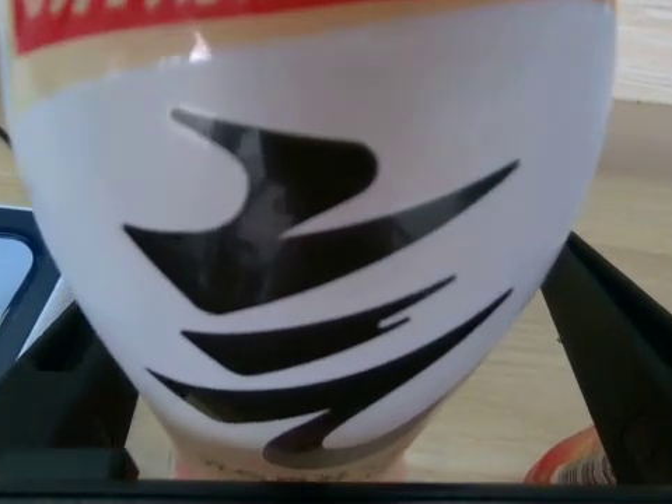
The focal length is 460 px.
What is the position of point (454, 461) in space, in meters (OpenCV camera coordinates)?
(0.042, 0.075, 0.164)

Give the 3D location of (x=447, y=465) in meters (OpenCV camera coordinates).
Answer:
(0.039, 0.076, 0.163)

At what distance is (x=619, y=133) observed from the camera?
1.171 feet

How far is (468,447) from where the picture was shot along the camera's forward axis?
0.168 metres

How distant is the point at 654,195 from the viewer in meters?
0.303

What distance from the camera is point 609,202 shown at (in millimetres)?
293

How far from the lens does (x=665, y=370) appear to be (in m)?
0.078

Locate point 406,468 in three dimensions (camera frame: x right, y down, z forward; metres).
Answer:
(0.025, 0.076, 0.161)

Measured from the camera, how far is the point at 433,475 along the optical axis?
0.531 feet

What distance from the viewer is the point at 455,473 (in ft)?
0.532

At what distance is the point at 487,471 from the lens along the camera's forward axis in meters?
0.163

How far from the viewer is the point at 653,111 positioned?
38.6 centimetres
